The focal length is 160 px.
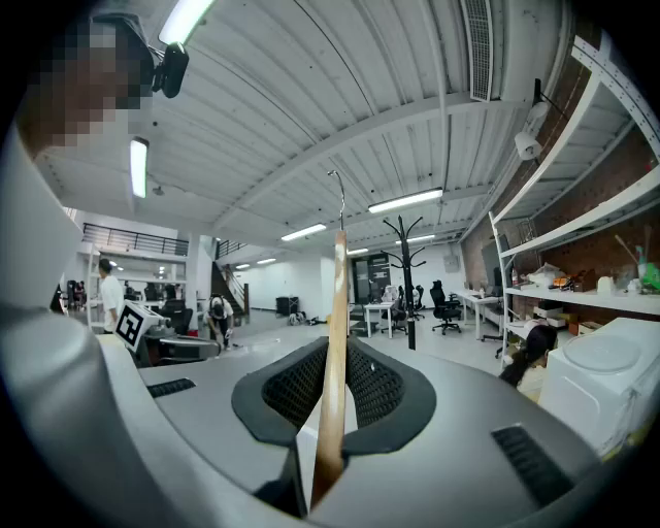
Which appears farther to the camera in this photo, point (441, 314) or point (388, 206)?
point (441, 314)

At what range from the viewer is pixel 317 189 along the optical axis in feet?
8.285

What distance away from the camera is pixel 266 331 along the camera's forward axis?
168.22 inches

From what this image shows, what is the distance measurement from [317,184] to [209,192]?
1911mm

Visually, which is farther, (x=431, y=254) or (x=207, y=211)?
(x=431, y=254)

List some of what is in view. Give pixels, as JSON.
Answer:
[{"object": "hanger", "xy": [333, 339]}]

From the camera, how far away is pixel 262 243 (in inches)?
176.24

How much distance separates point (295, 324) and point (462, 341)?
4.850 meters

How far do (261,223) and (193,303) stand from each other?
8.217 feet

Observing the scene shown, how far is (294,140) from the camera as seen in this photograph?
1523 millimetres

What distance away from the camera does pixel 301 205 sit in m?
3.048

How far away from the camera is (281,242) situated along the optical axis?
4.955m

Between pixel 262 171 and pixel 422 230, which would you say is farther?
pixel 422 230

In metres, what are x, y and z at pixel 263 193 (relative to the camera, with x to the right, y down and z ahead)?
(-1.094, -1.056, 2.165)

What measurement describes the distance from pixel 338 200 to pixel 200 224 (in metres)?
3.373

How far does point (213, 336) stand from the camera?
2738 mm

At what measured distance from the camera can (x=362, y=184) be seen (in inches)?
96.08

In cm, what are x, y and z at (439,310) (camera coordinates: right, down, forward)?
(240.4, 112.2, 308.8)
